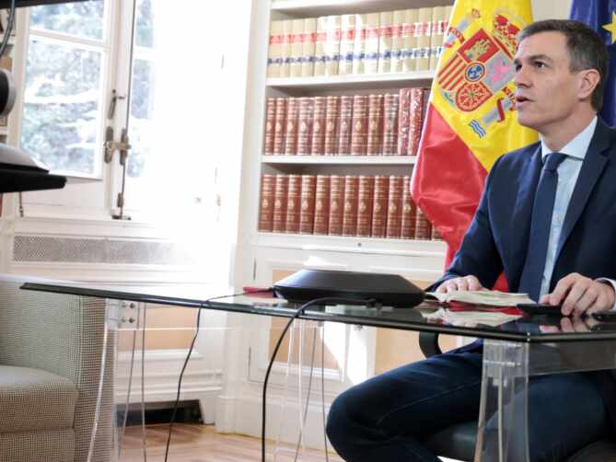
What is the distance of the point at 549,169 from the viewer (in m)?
2.45

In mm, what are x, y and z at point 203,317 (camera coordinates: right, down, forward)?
(-358, 300, 4277)

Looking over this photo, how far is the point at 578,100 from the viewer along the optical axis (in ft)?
8.11

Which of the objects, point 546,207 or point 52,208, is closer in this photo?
point 546,207

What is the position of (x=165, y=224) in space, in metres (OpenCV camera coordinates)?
(-0.61, -0.03, 5.24)

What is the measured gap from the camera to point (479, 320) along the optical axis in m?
1.63

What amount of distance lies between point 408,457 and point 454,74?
83.5 inches

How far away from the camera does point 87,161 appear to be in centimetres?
511

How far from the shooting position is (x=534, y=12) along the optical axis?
4.22 meters

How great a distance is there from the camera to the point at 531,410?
78.8 inches

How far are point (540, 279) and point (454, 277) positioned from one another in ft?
0.62

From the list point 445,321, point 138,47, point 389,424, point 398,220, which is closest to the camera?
point 445,321

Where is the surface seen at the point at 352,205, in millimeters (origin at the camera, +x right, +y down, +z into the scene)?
(169, -97, 4632)

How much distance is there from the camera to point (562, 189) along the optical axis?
2.46 meters

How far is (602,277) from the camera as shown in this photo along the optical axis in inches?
90.3

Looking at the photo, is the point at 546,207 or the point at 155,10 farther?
the point at 155,10

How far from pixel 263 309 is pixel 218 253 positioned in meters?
3.56

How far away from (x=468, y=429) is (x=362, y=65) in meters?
2.65

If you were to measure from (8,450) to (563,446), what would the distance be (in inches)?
72.3

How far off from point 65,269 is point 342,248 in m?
1.10

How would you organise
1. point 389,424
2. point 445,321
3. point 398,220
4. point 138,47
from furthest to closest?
1. point 138,47
2. point 398,220
3. point 389,424
4. point 445,321

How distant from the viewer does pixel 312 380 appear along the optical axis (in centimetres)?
286
